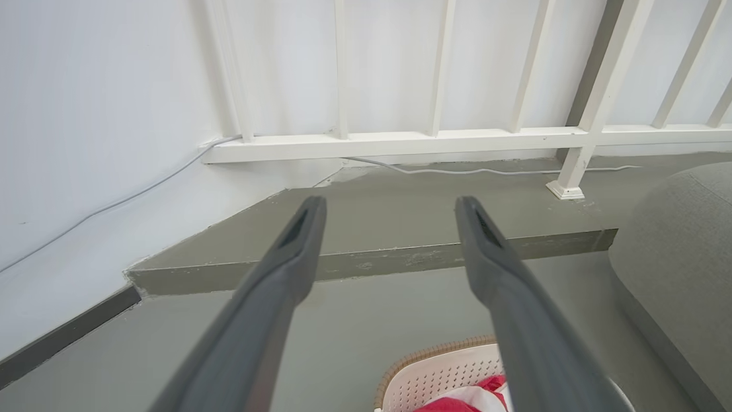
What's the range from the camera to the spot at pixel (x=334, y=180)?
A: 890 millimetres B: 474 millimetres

A: 890 millimetres

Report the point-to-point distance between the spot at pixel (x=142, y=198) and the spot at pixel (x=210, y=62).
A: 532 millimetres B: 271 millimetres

B: 271 millimetres

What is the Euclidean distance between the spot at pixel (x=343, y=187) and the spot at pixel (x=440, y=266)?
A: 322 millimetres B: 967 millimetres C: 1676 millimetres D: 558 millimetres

A: 322 millimetres

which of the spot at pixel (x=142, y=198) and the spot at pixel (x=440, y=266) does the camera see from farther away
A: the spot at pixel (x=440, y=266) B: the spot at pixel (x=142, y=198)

A: the spot at pixel (x=440, y=266)

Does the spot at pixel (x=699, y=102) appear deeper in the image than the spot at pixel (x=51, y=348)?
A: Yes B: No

A: Yes

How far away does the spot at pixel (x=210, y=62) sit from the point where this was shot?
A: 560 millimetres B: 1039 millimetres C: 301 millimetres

A: 560 millimetres

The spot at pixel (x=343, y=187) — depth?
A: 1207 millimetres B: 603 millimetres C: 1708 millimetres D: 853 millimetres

D: 853 millimetres

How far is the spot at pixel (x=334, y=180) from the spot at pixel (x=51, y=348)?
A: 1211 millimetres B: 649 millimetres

B: 649 millimetres

